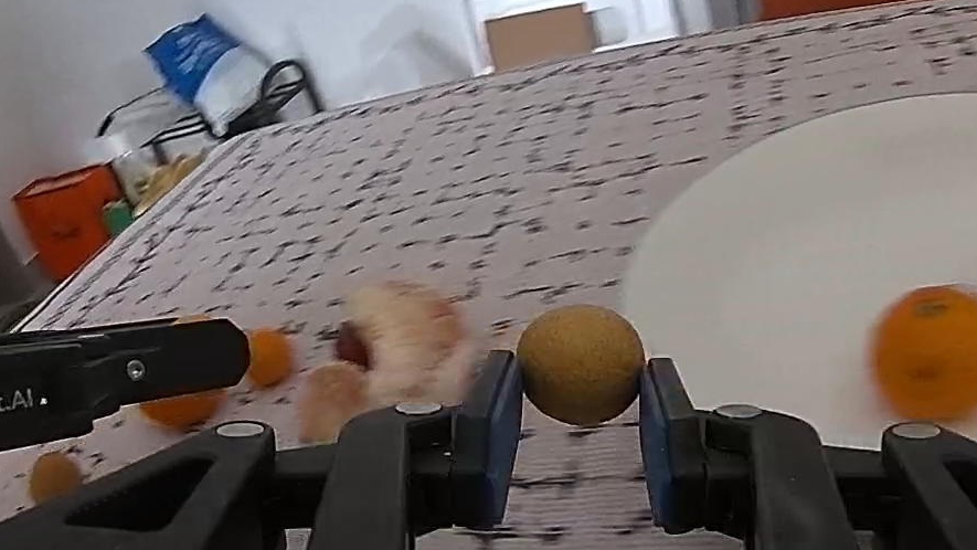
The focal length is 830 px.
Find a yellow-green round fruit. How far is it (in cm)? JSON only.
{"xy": [577, 351], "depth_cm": 13.3}
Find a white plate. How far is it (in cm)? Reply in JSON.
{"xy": [762, 282], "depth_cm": 28.1}
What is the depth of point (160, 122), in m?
2.005
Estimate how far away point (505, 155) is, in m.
0.464
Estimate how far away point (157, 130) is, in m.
2.016
